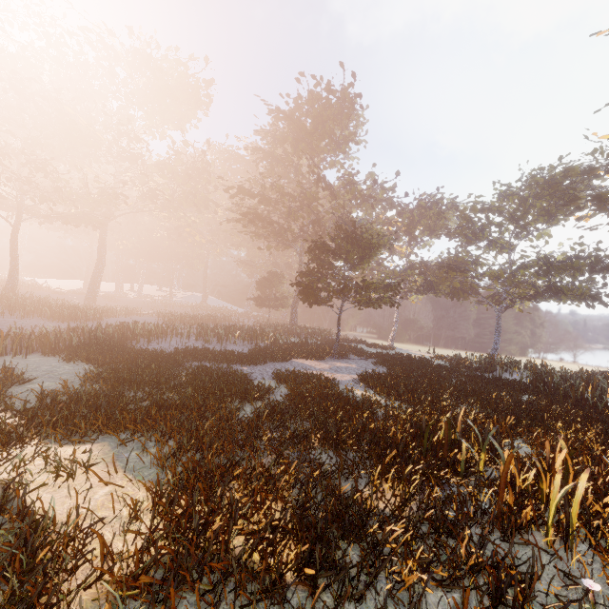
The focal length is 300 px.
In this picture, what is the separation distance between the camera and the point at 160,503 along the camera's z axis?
158 inches

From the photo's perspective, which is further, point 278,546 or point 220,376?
point 220,376

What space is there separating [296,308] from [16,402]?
29.6 meters

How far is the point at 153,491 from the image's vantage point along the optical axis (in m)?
4.53

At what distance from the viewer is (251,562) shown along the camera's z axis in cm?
356

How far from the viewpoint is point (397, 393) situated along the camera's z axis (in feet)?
38.1

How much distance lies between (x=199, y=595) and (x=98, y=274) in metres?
47.0

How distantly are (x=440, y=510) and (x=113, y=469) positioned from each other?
531 centimetres

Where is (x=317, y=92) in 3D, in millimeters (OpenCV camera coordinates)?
(1269, -20914, 30078)

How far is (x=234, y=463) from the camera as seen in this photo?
5.24 meters

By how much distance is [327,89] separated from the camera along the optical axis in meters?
29.6

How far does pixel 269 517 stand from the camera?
13.2 ft

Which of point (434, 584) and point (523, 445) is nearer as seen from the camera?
point (434, 584)

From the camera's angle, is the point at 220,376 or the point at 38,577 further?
the point at 220,376

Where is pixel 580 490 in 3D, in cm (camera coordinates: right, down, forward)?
(398, 268, 438)

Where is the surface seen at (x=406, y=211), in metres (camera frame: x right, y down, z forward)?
(12.69, -11.51, 37.78)

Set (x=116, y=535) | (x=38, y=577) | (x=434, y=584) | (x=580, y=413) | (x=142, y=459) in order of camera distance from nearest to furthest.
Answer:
(x=38, y=577) → (x=434, y=584) → (x=116, y=535) → (x=142, y=459) → (x=580, y=413)

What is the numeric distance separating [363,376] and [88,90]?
44.3 m

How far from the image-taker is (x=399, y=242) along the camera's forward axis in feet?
130

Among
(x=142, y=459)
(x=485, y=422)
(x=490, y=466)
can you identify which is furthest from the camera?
(x=485, y=422)

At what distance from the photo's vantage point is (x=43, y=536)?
338 cm

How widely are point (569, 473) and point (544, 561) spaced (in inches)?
95.6

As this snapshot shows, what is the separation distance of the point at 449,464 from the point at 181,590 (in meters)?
4.72
